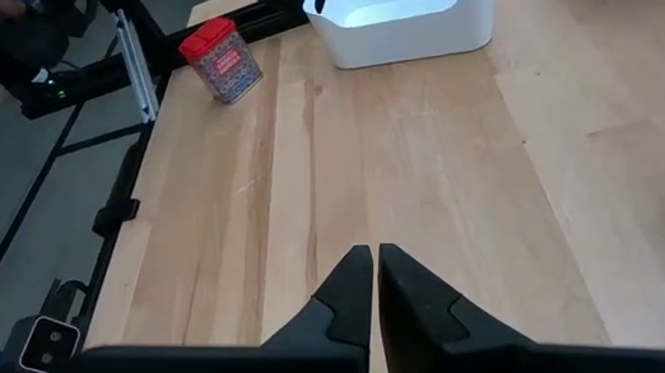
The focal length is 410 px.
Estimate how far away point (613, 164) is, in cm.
30.9
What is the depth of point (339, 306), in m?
0.07
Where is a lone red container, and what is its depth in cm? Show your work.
Pixel: (221, 60)
Opposite edges: (200, 28), (247, 89)
Span in pixels = sqrt((247 - 200)**2 + (89 - 28)**2) = 77 px
Actual span ~ 8.9 cm
Depth = focal length * actual span / span in pixels = 410 * 8.9 / 77 = 47.4 cm
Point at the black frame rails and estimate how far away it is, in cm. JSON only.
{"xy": [154, 42], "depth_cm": 60.3}
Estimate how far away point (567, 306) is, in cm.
26.4
